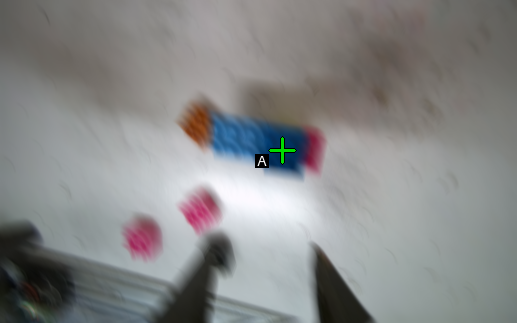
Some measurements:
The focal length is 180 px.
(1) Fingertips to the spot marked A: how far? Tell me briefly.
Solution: From the fingertips, the distance to the spot marked A comes to 73 mm.
